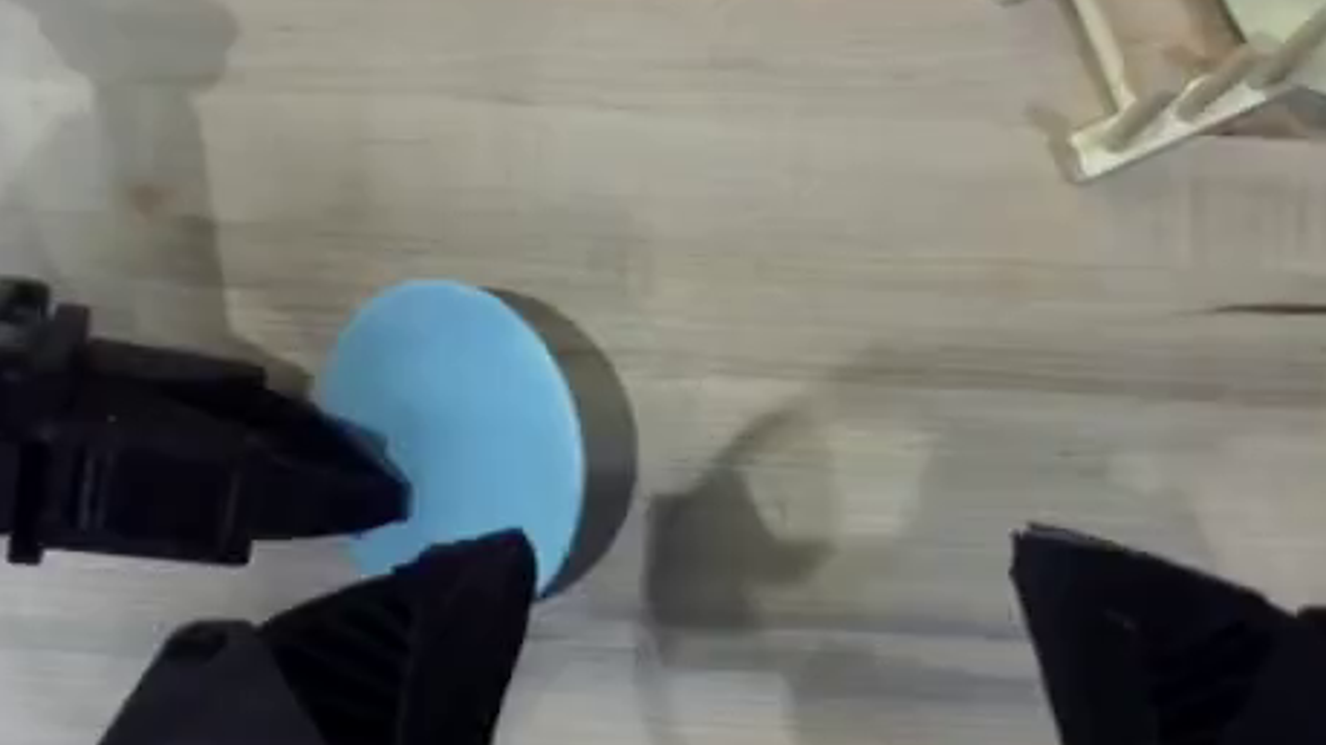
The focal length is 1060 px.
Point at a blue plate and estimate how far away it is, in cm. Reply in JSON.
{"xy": [452, 420], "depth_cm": 36.3}
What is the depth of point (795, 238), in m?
0.370
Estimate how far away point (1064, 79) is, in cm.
36.4
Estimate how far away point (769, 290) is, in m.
0.371
